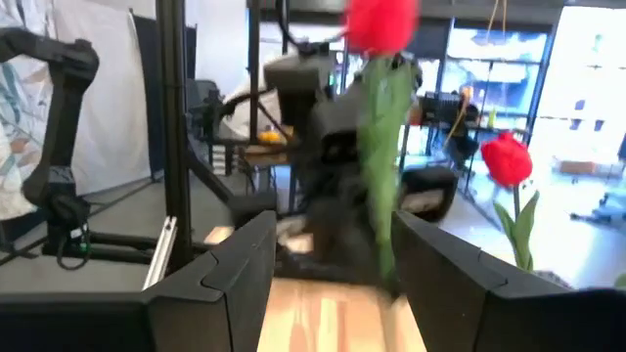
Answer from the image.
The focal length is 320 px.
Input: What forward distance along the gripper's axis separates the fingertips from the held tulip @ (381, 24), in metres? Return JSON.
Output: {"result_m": 0.074}
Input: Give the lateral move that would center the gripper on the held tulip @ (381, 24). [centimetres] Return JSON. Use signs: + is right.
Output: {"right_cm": 2.4}
